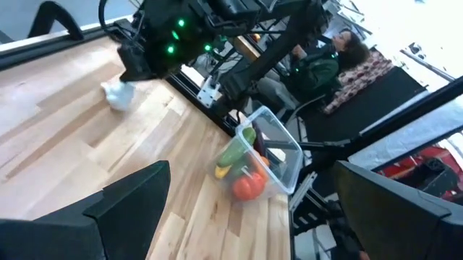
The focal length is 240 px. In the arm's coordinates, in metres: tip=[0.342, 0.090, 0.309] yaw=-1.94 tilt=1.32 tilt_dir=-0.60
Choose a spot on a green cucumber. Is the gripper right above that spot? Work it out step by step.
Green cucumber: at (234, 152)
Spot straight below the gripper: below the image
Gap right in the image ≈ 0.179 m
Gap up in the image ≈ 0.302 m
Image right, in the arm's axes = (cos(yaw), sin(yaw)) = (cos(-1.94), sin(-1.94)) = (-0.361, -0.933)
Image up, in the arm's axes = (-sin(yaw), cos(yaw)) = (0.933, -0.361)
Move = gap right * image right + gap up * image up = 0.179 * (-0.361, -0.933) + 0.302 * (0.933, -0.361) = (0.217, -0.276) m
Goal = tip + move = (0.342, 0.090) + (0.217, -0.276) = (0.559, -0.186) m
Distance to move = sqrt(0.217^2 + (-0.276)^2) = 0.351 m
Lined up (within 0.02 m)? 0.351 >= 0.02, so no
